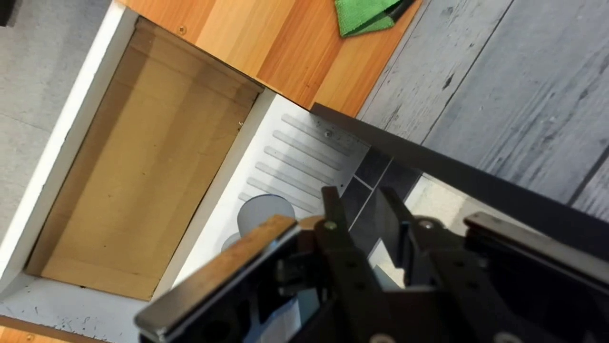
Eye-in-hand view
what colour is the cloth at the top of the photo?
the cloth is green.
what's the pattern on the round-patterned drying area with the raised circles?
it has raised straight ridges, not circles.
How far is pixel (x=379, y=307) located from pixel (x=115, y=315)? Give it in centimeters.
Just about 44.8cm.
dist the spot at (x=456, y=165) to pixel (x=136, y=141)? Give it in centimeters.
Looks like 36.3cm.
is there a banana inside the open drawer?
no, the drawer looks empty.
